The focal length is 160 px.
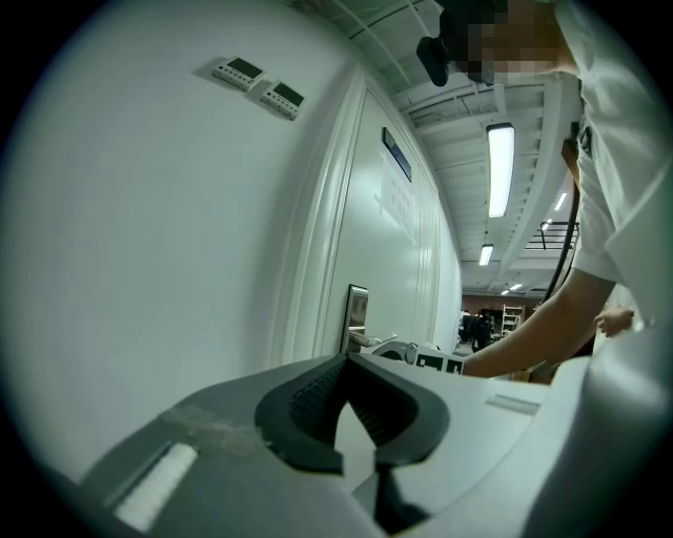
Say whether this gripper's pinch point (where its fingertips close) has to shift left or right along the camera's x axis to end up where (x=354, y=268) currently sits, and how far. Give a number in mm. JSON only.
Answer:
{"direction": "right", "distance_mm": 30}

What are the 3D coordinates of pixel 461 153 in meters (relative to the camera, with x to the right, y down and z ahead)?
(1.114, -1.079, 1.046)

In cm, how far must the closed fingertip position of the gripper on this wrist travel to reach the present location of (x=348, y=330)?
26.8

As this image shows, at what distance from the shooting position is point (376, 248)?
0.469 metres

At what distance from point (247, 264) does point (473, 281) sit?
508.9cm

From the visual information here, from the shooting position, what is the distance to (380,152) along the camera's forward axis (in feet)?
1.623

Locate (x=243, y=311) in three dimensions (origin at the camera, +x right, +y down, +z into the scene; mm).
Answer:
(-138, 58, 204)

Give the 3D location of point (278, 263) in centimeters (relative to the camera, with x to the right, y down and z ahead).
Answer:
(-9.9, -1.2, 24.4)

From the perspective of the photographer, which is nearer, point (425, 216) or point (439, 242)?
point (425, 216)

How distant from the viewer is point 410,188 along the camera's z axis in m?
0.698

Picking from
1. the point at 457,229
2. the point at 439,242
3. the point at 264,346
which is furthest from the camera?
the point at 457,229

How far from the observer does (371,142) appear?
454 mm

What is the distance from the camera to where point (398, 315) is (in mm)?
586

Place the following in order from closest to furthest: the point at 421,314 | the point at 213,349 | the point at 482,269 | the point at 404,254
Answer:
1. the point at 213,349
2. the point at 404,254
3. the point at 421,314
4. the point at 482,269

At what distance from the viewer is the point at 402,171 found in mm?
632

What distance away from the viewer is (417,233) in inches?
29.21

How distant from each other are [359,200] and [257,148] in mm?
273

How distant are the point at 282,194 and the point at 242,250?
115 mm

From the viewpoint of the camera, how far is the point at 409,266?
2.160 feet

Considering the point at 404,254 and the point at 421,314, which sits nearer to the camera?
the point at 404,254

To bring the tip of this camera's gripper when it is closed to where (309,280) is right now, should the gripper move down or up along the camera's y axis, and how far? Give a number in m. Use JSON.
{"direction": "up", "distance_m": 0.037}

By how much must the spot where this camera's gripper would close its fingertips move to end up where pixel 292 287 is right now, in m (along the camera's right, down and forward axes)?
(-0.082, -0.027, 0.134)

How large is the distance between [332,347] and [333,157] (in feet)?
1.410

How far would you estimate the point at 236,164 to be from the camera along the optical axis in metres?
0.185

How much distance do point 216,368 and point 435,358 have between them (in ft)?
1.082

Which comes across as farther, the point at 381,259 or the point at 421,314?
the point at 421,314

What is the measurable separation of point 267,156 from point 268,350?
1.054 feet
